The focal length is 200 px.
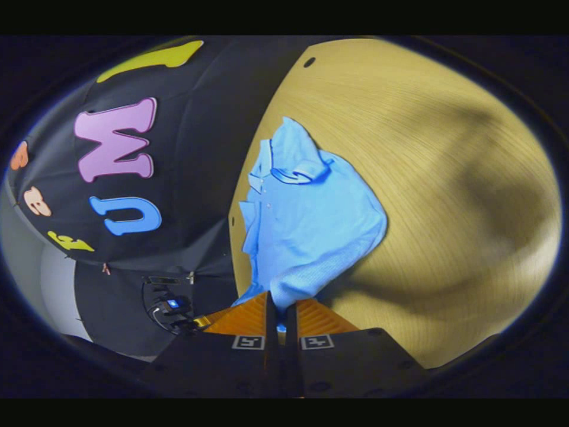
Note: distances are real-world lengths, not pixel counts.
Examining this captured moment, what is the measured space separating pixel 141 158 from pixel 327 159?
1.896 ft

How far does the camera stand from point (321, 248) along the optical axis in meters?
0.232

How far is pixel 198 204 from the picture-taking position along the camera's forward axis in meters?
0.771

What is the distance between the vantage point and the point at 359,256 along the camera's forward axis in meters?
0.158

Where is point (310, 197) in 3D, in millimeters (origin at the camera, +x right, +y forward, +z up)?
(36, 259, 25)

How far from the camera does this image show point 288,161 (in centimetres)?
32.3

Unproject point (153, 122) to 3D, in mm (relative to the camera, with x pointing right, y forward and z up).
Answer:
(-372, 383, 301)

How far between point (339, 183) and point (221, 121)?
0.498 m

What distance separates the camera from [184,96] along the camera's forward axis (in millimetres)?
374

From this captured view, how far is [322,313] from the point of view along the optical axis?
9.7 centimetres

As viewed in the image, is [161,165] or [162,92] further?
[161,165]

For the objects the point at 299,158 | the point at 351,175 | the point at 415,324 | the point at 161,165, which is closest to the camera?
the point at 415,324

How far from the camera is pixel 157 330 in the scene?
0.884 meters

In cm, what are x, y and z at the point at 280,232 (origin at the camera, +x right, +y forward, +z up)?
(-0.8, 34.9, -3.9)

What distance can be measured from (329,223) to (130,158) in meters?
0.621

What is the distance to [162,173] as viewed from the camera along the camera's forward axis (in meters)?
0.558

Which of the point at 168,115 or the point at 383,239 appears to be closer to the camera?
the point at 383,239

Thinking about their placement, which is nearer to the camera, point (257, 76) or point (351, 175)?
point (351, 175)

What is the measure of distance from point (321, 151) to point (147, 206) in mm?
735

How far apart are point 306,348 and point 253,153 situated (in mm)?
643

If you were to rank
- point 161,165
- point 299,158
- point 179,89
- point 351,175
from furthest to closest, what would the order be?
point 161,165
point 179,89
point 299,158
point 351,175

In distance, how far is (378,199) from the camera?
0.159 metres

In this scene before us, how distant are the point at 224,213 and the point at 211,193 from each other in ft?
0.546
